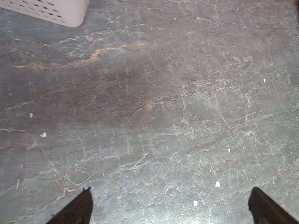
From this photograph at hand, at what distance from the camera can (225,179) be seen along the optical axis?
0.26m

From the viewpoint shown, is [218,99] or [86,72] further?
[218,99]

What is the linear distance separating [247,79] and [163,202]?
0.28 metres

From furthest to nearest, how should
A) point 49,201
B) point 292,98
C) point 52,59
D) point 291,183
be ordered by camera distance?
point 292,98
point 291,183
point 52,59
point 49,201

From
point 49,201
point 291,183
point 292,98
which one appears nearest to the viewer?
point 49,201

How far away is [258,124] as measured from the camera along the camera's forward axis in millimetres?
299

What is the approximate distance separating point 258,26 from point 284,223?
1.447 ft

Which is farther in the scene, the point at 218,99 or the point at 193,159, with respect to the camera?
the point at 218,99

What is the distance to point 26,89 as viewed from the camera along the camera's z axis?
0.24m

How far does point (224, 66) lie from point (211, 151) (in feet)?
0.55

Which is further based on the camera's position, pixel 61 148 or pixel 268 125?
pixel 268 125

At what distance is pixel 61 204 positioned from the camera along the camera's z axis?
0.22 m

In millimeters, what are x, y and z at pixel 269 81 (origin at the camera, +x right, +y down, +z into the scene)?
(276, -65, 328)

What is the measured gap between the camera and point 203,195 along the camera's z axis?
0.824 ft

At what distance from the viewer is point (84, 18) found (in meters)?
0.27

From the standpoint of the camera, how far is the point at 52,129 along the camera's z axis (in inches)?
9.13

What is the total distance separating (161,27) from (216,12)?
0.483 ft

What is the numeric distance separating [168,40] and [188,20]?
0.228 ft

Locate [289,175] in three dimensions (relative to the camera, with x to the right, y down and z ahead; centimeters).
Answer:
(28.5, 12.1, 29.0)

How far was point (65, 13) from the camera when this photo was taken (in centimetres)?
21.7

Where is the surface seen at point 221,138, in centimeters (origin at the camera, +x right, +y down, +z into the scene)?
(13.3, 4.5, 27.6)

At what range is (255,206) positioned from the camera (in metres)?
0.08

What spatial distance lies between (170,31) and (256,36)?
0.22 metres
